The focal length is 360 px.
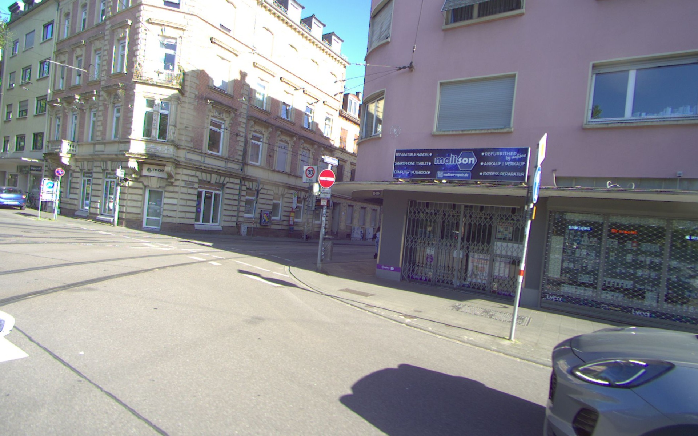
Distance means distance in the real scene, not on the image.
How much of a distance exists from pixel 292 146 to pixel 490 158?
21348 mm

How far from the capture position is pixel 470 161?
9172 millimetres

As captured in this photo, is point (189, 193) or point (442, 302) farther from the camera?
point (189, 193)

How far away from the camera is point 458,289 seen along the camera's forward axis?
36.0ft

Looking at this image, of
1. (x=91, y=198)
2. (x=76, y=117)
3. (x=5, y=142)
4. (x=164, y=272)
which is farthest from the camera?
(x=5, y=142)

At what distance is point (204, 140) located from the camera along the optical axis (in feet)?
71.6

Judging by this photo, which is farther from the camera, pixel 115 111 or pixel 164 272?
pixel 115 111

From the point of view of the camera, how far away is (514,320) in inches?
302

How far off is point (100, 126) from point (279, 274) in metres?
19.4

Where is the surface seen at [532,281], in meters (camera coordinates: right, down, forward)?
(4.79, 1.37, 9.47)

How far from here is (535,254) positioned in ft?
31.0

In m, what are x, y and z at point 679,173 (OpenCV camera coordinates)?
(7.36, -1.17, 8.02)

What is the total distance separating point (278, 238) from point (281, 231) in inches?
54.0

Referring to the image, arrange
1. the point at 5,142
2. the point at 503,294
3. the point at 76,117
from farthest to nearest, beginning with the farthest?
the point at 5,142 > the point at 76,117 > the point at 503,294

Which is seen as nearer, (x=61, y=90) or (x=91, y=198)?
(x=91, y=198)

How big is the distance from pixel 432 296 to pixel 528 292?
256 cm

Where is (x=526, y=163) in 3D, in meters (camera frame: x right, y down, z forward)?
(4.17, -1.47, 8.48)

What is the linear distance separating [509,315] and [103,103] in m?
25.4

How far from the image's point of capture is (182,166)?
20.8 meters

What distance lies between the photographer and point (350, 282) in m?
10.4

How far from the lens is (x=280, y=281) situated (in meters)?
9.18

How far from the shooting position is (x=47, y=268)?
7061 mm

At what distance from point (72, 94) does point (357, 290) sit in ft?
89.1
